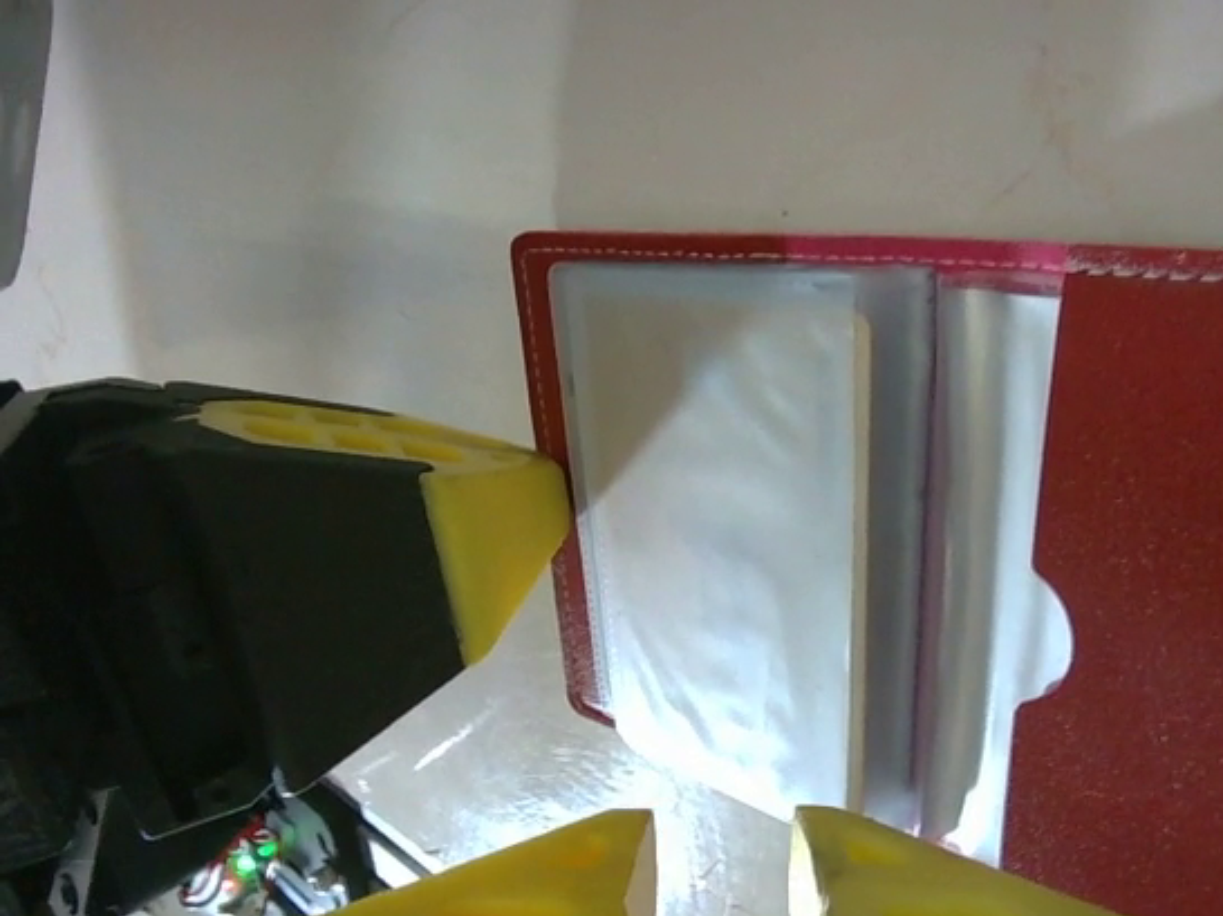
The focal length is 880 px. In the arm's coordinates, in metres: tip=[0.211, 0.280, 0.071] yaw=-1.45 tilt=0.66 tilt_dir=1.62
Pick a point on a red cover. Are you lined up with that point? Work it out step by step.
Red cover: pixel (1221, 778)
Where the gripper would land if lowered vertically: (938, 648)
Error right in the picture: about 0.040 m
Error up in the picture: about -0.003 m
Picture right, in the arm's axes = (cos(yaw), sin(yaw)) = (cos(-1.45), sin(-1.45)) = (0.121, -0.993)
Picture up, in the arm's axes = (-sin(yaw), cos(yaw)) = (0.993, 0.121)
Move = error right * picture right + error up * picture up = 0.040 * (0.121, -0.993) + (-0.003) * (0.993, 0.121) = (0.002, -0.040) m
Goal = tip + move = (0.211, 0.280) + (0.002, -0.040) = (0.213, 0.240) m
Length of the move = sqrt(0.002^2 + (-0.040)^2) = 0.040 m
Lined up (within 0.02 m)? 0.040 >= 0.02, so no
